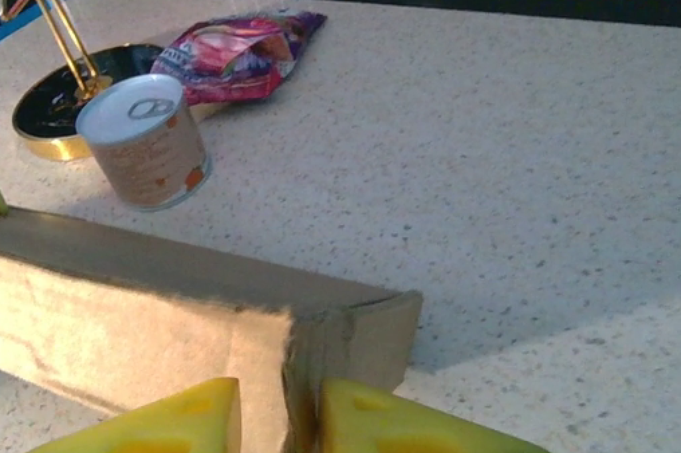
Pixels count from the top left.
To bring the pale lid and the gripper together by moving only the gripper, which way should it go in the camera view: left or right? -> Left
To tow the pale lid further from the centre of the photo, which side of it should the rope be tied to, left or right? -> Left
